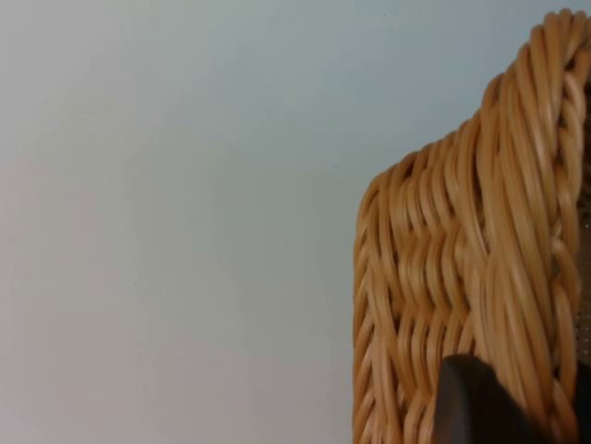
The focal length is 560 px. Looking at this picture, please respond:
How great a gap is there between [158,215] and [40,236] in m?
0.057

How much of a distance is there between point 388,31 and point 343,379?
24.8 cm

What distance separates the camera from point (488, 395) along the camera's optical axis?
0.317 ft

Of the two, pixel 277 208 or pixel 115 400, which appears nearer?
pixel 115 400

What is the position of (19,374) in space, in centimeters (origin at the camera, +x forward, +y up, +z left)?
(25.0, -6.2, 12.2)

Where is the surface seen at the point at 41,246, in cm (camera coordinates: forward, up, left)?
(26.4, -0.7, 11.9)

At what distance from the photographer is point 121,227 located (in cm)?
28.5

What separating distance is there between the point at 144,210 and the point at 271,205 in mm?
75

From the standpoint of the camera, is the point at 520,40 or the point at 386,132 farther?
the point at 520,40

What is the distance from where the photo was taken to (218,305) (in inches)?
11.94

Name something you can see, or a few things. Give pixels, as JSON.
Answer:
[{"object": "basket", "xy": [479, 278]}]

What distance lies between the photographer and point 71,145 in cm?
28.1

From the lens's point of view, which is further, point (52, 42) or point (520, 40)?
point (520, 40)

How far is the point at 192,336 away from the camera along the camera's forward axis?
0.294 meters

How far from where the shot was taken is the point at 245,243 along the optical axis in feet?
1.045

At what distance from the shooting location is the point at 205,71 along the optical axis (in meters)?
0.329

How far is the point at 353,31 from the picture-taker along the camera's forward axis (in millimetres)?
396

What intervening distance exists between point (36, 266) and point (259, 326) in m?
0.117
